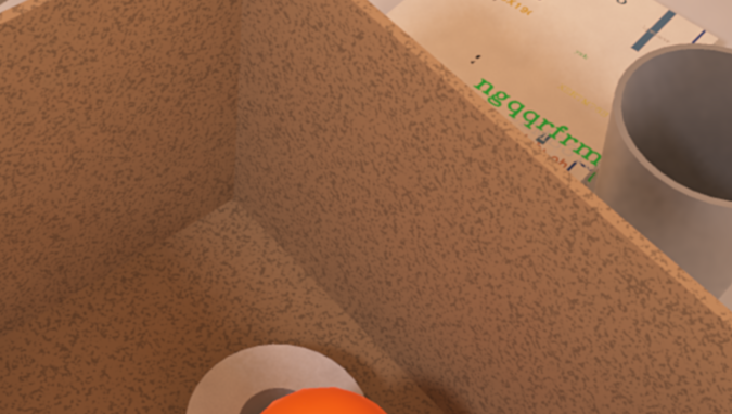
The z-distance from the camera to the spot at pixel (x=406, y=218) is 18.7 inches.
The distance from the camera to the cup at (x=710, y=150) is 21.8 inches.
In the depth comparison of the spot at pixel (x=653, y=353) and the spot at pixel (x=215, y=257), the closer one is the spot at pixel (x=653, y=353).
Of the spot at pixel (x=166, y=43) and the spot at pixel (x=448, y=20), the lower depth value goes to the spot at pixel (x=166, y=43).
